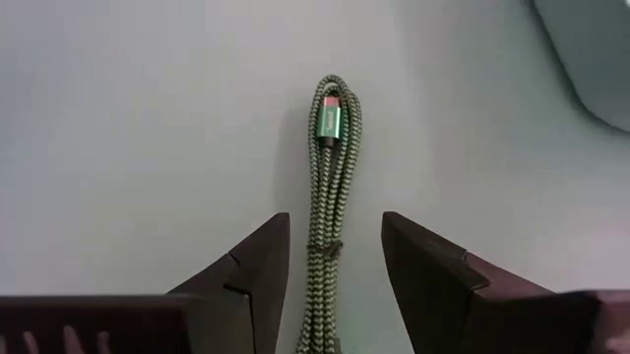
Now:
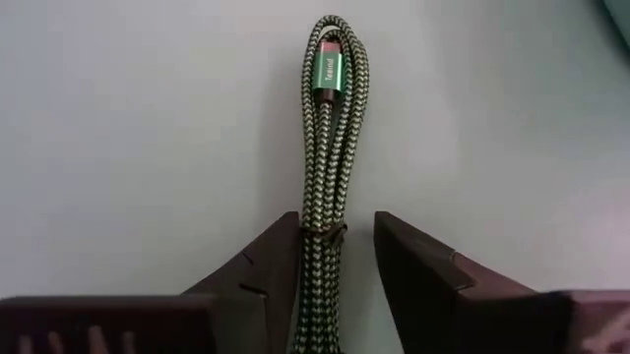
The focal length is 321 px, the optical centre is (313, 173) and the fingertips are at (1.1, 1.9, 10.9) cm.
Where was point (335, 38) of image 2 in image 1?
[335, 92]
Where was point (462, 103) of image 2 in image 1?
[442, 145]
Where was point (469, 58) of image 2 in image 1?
[448, 109]
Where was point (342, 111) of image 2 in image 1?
[339, 153]
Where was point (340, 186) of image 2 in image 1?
[337, 213]
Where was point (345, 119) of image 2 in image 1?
[341, 160]
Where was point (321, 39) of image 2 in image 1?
[324, 94]
